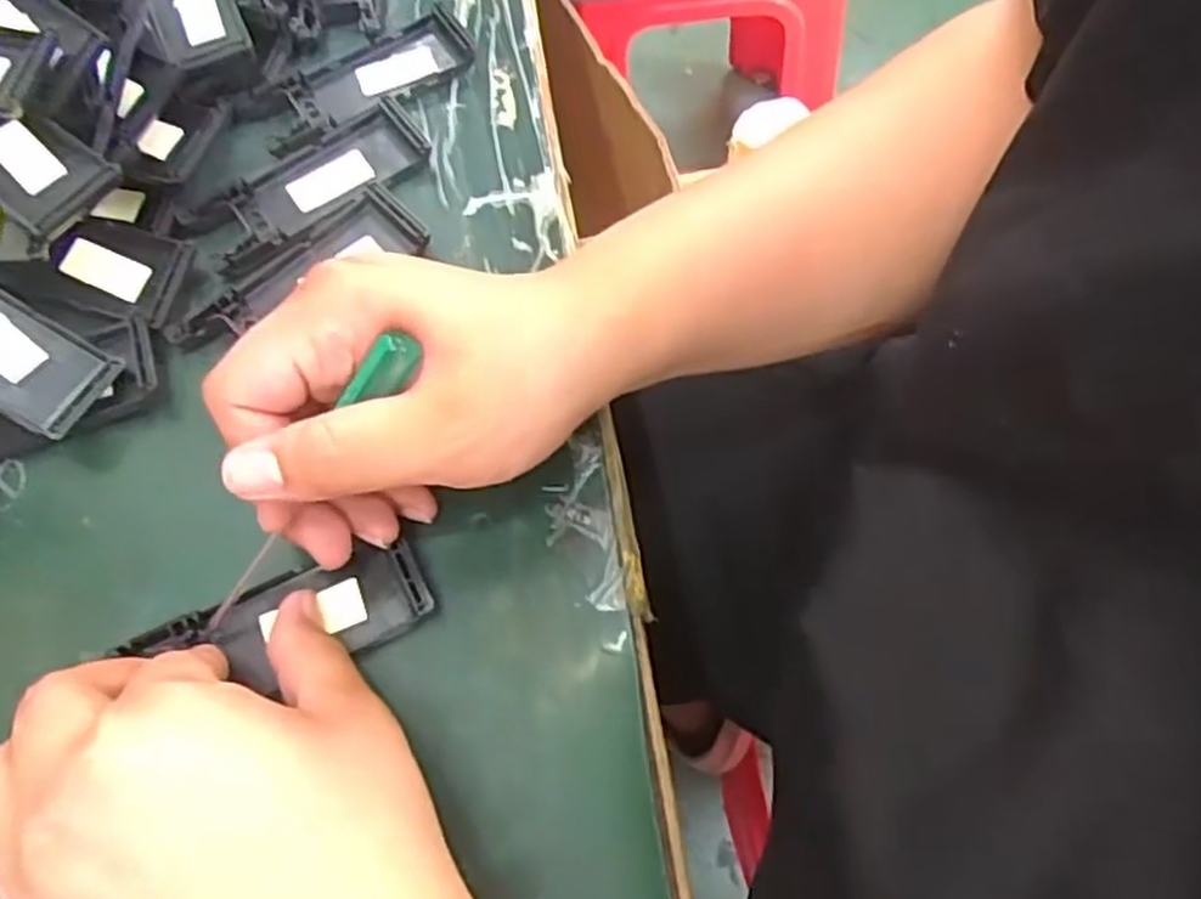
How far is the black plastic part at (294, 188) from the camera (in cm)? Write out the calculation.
Edge pixels: (188, 231), (398, 104)
Physical span ≈ 10.4 cm
Span in the image = √((398 - 188)² + (231 - 104)²) = 245 px
Focal length ≈ 890 px
Depth = focal length × physical span / span in the image = 890 × 10.4 / 245 = 37.8 cm
